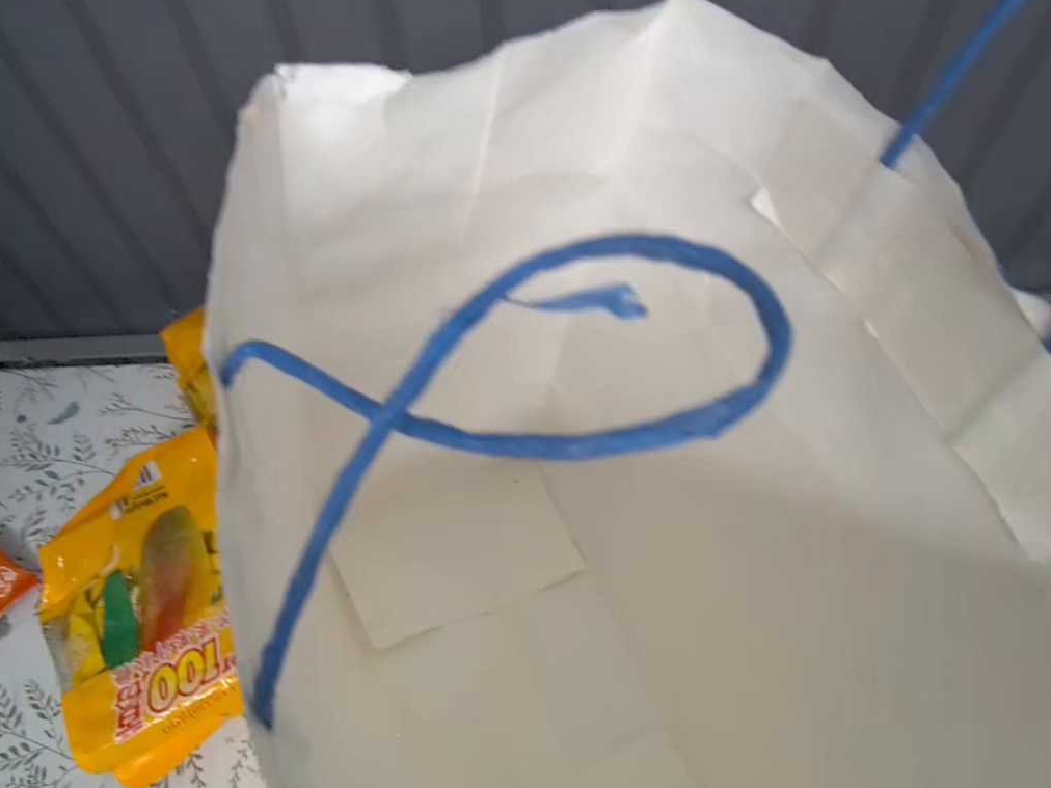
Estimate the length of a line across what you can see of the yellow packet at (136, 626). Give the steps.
Physical size ≈ 17.6 cm
Edges: (120, 473), (154, 781)
Size in the image = √((154 − 120)² + (781 − 473)²) = 310 px
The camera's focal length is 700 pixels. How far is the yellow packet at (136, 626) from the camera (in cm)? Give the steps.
Distance from the camera = focal length × physical size / size in the image = 700 × 17.6 / 310 = 39.7 cm
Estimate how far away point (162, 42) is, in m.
0.393
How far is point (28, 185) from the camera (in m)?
0.485
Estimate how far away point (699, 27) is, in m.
0.213
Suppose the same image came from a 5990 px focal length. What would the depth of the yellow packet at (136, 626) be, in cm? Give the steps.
Distance from the camera = focal length × physical size / size in the image = 5990 × 17.6 / 310 = 340.1 cm
